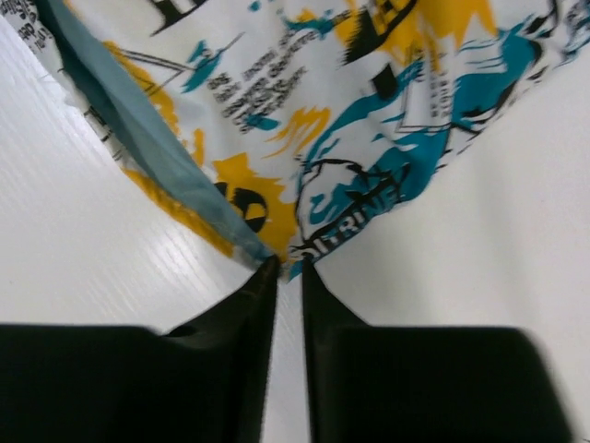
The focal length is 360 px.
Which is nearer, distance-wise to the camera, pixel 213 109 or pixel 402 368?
pixel 402 368

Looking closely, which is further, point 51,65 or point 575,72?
point 575,72

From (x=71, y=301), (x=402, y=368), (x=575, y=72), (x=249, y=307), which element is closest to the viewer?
(x=402, y=368)

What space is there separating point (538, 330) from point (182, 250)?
0.203 meters

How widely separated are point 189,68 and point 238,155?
3.6 centimetres

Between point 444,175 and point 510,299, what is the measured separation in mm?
85

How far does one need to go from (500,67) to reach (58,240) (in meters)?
0.211

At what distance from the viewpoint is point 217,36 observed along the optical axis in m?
0.130

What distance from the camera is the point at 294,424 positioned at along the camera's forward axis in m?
0.220

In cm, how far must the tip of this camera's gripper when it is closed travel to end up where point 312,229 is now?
2.4

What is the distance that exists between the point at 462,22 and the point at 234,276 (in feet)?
0.487

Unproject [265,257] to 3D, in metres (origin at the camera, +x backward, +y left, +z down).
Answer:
(-0.167, 0.018, 0.018)

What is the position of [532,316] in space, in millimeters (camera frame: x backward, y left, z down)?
(-203, -130, 55)

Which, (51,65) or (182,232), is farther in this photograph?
(182,232)

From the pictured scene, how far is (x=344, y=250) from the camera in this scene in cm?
18.0

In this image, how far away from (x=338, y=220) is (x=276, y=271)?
0.130 feet

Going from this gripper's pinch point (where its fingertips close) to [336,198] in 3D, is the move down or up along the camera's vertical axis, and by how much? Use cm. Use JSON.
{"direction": "up", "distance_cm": 2.8}

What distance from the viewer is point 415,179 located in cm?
16.7

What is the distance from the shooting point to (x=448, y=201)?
6.86 inches

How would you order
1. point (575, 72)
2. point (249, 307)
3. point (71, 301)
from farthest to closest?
point (71, 301) > point (575, 72) > point (249, 307)

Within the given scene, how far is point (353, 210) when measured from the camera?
0.167 metres

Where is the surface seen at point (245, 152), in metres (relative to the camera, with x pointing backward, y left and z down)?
(-0.146, 0.023, -0.027)

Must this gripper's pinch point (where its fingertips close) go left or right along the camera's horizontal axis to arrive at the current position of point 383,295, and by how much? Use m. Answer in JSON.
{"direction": "right", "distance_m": 0.048}

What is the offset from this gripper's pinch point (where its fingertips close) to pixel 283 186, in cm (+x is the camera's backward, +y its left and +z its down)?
(-0.6, 0.3, -3.3)

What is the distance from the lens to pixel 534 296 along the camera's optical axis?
19.8 centimetres

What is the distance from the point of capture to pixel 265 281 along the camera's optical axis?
0.378ft

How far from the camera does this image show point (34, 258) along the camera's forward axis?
0.559 ft
